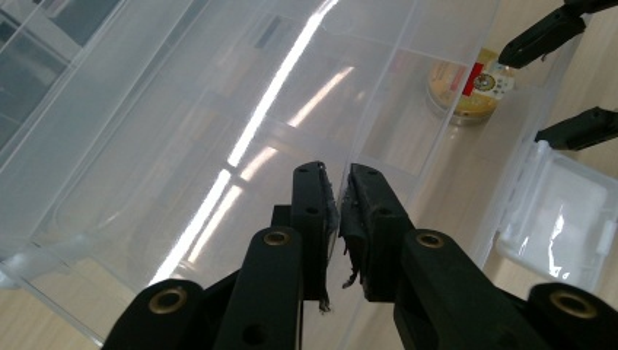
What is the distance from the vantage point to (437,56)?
0.32 m

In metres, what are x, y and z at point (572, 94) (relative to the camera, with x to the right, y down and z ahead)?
(0.234, -0.072, 0.279)

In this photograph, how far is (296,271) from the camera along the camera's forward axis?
6.3 centimetres

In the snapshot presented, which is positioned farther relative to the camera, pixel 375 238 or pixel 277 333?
pixel 375 238

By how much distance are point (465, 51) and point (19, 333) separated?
52.1 cm

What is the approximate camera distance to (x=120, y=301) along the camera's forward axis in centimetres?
29.0

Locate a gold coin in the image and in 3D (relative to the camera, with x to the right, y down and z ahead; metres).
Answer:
[470,91], at (0.139, -0.073, 0.273)

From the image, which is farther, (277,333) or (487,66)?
(487,66)

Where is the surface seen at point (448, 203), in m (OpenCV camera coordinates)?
(0.118, 0.024, 0.268)

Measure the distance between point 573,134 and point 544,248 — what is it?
0.06 m

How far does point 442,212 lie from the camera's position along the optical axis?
26.6 centimetres

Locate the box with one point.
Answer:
[379,102]

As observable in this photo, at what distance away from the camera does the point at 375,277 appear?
8.1cm

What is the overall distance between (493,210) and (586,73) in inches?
8.51

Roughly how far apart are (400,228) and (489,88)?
0.809ft

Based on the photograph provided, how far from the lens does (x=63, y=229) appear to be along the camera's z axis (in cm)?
32.0

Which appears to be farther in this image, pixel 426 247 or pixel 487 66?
pixel 487 66

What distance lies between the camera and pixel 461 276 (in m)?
0.06

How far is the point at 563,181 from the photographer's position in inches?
7.18
